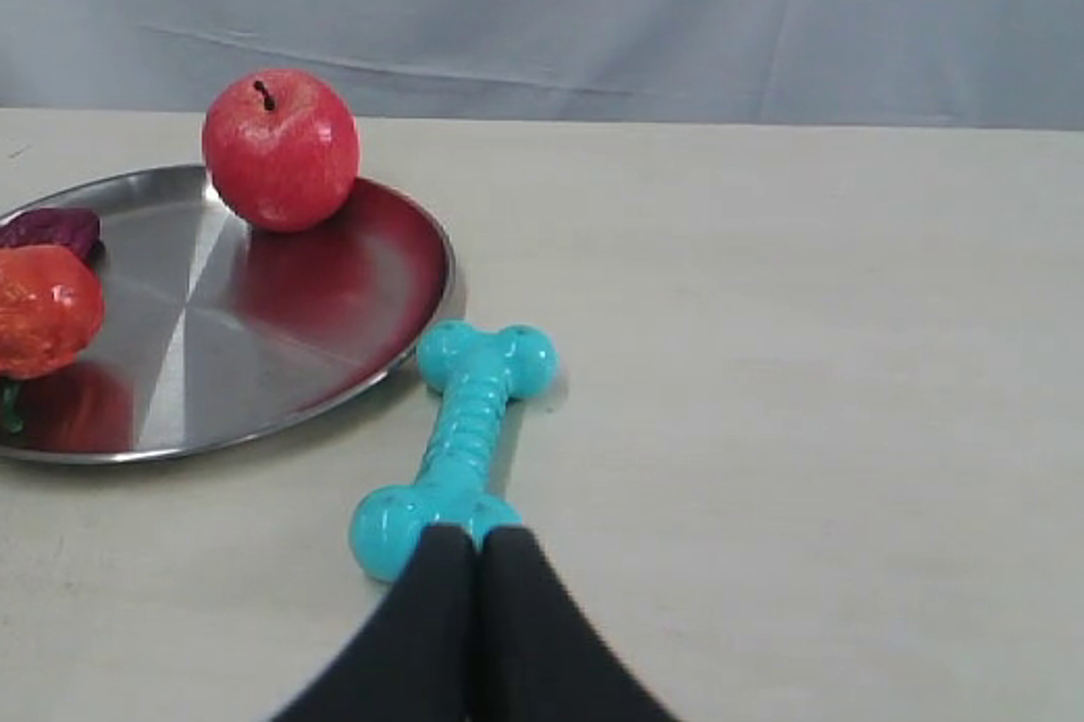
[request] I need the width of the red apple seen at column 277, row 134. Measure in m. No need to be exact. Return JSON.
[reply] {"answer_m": 0.08}
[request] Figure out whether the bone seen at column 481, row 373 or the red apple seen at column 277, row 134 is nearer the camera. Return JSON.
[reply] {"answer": "bone"}
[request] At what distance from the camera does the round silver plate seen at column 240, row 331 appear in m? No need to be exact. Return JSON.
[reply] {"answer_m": 0.49}
